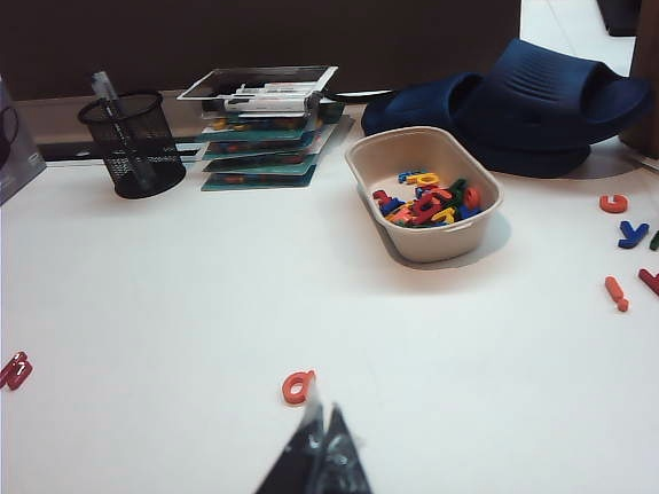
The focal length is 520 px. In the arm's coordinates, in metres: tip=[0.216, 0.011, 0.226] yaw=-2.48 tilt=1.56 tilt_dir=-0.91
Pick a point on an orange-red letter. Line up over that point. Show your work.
Orange-red letter: at (298, 385)
Where the gripper would land: below the image
Gap right in the image ≈ -0.073 m
Gap up in the image ≈ 0.183 m
Image right, in the arm's axes = (cos(yaw), sin(yaw)) = (cos(-2.48), sin(-2.48)) = (-0.789, -0.614)
Image up, in the arm's axes = (-sin(yaw), cos(yaw)) = (0.614, -0.789)
Move = gap right × image right + gap up × image up = -0.073 × (-0.789, -0.614) + 0.183 × (0.614, -0.789) = (0.170, -0.100) m
New position = tip + move = (0.216, 0.011) + (0.170, -0.100) = (0.386, -0.089) m
Length of the move = √(0.170² + (-0.100)²) = 0.197 m
Lined up to begin with (within 0.02 m)? 0.197 ≥ 0.02, so no
